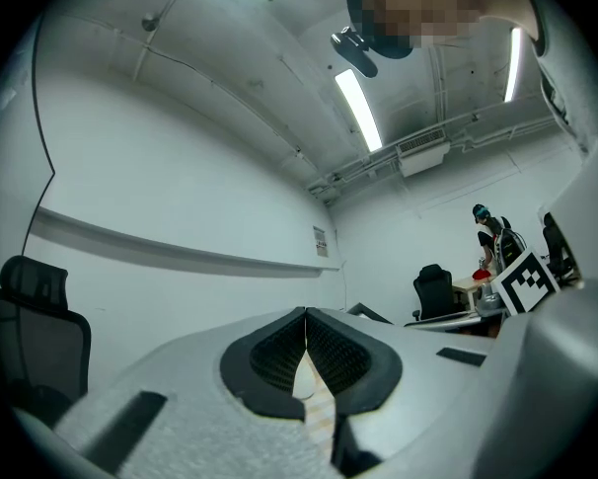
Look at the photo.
Input: please estimate depth for the spot at pixel <266, 201>
In m, please.
Output: 1.81
Input: please estimate depth for the spot at pixel <326, 187>
In m, please.
Output: 2.81
Input: please estimate depth for the spot at pixel <194, 279>
In m, please.
Output: 1.06
Input: please estimate depth for the spot at pixel <249, 290>
In m, please.
Output: 1.43
Input: please estimate depth for the spot at pixel <365, 110>
In m, please.
Output: 1.22
Input: please estimate depth for the spot at pixel <277, 149>
In m, please.
Output: 1.96
